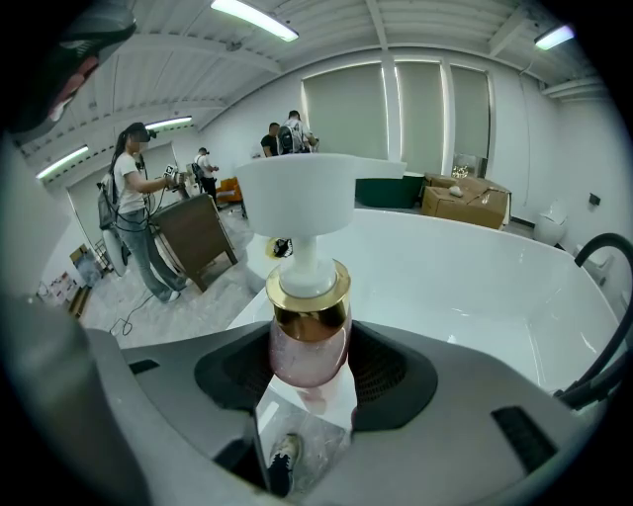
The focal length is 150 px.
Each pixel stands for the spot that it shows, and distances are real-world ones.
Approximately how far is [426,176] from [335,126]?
176.9cm

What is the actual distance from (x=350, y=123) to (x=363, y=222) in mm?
2586

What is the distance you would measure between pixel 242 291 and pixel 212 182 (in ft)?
9.574

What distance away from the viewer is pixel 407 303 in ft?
1.487

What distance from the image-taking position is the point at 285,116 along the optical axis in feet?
7.811

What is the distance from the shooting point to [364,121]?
199.0 centimetres

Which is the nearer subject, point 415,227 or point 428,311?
point 428,311

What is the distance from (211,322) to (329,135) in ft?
10.384

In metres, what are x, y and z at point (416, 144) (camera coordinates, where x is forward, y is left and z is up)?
(1.847, -1.606, 1.700)

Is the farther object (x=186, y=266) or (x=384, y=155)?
(x=384, y=155)

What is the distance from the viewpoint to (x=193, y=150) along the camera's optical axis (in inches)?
131.85

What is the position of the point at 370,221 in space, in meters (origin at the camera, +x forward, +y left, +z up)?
(0.610, -0.226, 0.120)

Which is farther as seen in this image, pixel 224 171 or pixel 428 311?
pixel 224 171

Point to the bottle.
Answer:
(309, 341)

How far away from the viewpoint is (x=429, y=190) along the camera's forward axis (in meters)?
1.310

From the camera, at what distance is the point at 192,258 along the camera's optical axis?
0.961 metres

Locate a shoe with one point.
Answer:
(285, 450)

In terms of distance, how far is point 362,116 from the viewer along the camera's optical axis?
1.950m

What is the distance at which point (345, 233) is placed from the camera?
59.3 centimetres
